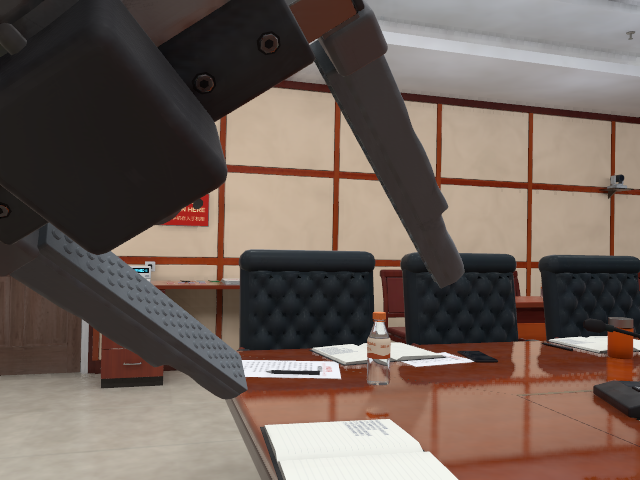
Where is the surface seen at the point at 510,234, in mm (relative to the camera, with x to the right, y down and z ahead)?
(1976, -57, 5825)

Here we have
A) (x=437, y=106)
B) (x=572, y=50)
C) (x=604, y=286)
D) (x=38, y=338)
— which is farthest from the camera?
(x=437, y=106)

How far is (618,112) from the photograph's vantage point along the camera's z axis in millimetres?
6100

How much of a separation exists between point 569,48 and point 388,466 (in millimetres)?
5150

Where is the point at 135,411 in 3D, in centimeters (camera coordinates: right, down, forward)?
(-120.1, 111.6, 365.5)

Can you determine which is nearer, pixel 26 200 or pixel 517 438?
pixel 26 200

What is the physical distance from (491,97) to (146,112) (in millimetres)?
5947

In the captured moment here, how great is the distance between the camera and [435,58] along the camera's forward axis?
4.49m

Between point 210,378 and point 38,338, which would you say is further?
point 38,338

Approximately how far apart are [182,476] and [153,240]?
8.430 ft

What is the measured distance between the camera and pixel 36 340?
4613 mm

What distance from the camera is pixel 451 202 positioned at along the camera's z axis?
563.5 cm

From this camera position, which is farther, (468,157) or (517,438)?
(468,157)

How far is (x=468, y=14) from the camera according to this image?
4381 millimetres

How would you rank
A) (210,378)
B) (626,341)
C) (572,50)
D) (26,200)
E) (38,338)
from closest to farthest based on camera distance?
(26,200) < (210,378) < (626,341) < (38,338) < (572,50)

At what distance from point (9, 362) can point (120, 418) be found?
165.2 cm

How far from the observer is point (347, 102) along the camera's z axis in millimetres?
137

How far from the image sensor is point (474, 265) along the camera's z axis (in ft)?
8.98

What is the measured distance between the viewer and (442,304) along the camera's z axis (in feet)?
8.72

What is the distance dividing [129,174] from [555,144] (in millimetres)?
6498

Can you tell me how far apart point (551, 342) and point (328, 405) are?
1.20 metres

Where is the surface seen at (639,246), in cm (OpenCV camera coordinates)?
(358.1, 7.3, 629.5)

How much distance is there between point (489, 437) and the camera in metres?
0.99
